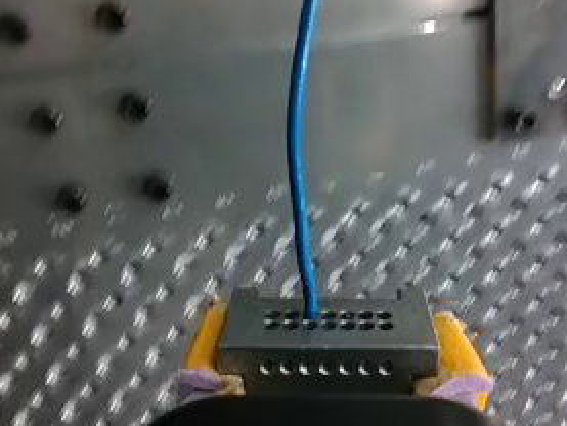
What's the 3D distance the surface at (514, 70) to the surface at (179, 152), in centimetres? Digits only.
12.7
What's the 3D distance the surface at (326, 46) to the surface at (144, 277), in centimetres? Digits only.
11.2
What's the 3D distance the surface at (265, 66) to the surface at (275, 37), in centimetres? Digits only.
1.0
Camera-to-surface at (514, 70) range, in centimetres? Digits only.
22.7
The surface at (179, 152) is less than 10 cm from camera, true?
no
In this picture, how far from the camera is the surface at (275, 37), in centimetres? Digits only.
21.5
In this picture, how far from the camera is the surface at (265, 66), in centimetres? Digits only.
21.9
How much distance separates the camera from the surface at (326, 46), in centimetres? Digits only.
21.8
